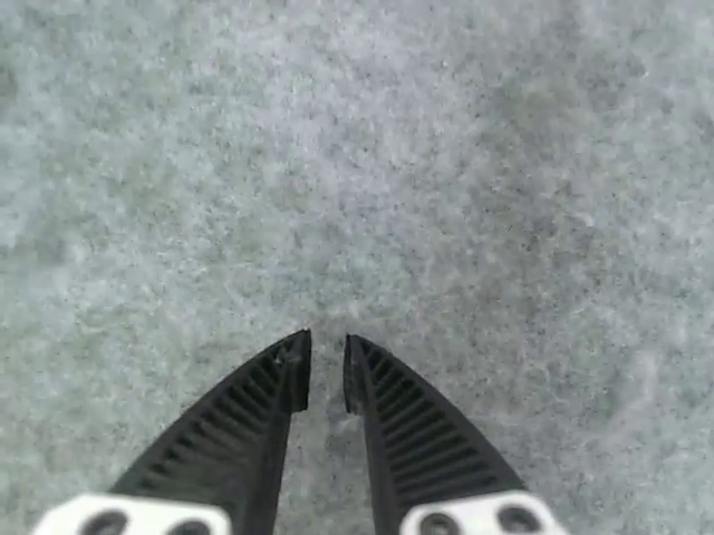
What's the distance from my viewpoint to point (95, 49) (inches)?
5.3 inches from the camera.
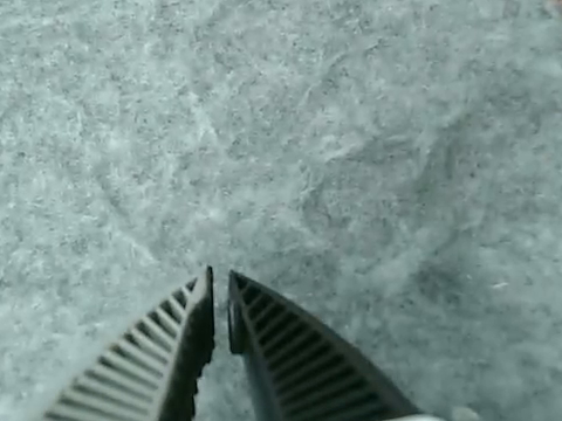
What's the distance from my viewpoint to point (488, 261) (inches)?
6.5 inches from the camera.
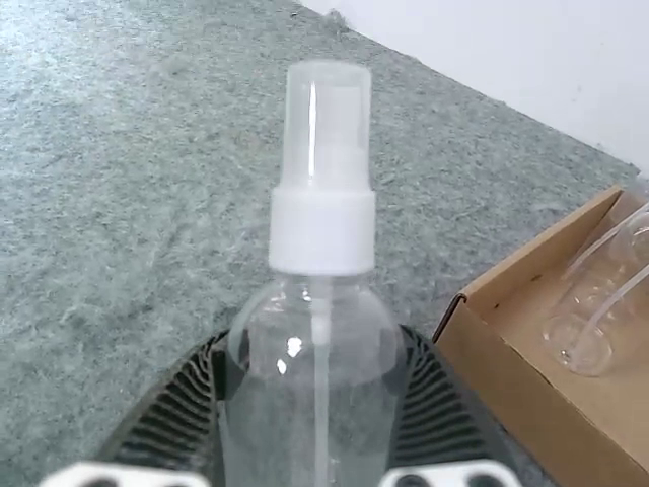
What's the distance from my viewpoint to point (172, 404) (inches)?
3.8 inches from the camera.
